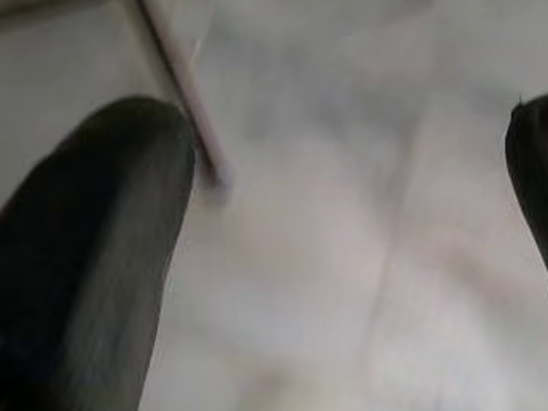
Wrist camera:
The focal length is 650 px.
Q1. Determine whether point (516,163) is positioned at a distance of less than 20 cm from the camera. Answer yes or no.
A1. Yes.

